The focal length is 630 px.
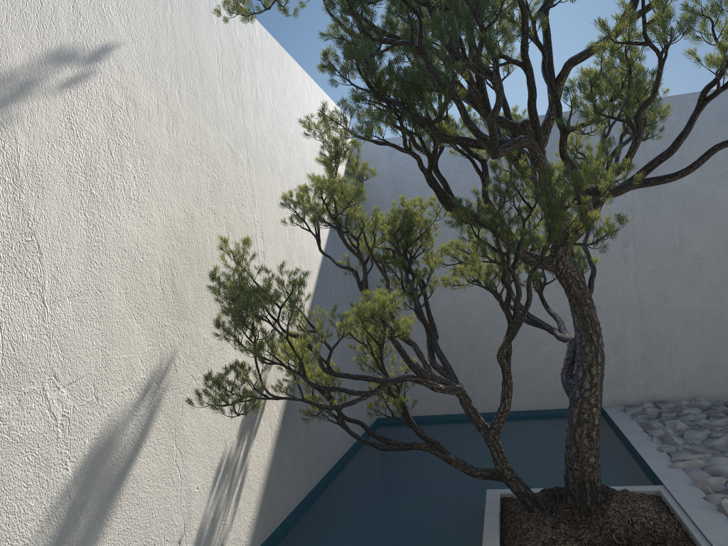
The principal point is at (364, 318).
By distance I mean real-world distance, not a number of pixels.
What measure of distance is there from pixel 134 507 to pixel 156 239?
1031 millimetres

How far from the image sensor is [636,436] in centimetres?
470

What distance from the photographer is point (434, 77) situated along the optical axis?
7.25 feet

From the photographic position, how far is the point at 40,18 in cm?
197

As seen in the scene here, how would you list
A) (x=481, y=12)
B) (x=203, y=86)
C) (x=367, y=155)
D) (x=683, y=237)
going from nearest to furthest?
(x=481, y=12), (x=203, y=86), (x=683, y=237), (x=367, y=155)

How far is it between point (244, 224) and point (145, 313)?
1.15m

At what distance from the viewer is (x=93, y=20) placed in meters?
2.24

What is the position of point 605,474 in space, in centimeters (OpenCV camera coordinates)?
(155, 100, 404)

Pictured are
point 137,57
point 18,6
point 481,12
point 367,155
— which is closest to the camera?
point 18,6

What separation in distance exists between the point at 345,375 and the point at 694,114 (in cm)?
169

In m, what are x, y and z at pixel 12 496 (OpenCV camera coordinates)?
(-0.95, 0.48, 1.70)

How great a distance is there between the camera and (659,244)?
569 centimetres

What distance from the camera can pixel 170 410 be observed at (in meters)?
2.53

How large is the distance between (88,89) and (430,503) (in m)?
2.86

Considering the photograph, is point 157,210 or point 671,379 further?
point 671,379

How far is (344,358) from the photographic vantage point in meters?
5.26

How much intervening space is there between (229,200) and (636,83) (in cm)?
199

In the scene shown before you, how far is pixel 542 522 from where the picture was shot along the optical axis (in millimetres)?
3081

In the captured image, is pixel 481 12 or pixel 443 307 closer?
pixel 481 12

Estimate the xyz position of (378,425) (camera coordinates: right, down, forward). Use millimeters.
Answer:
(144, 1055, 6210)

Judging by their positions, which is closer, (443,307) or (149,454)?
(149,454)

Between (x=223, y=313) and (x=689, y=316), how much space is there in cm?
474

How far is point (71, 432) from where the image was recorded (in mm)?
1950
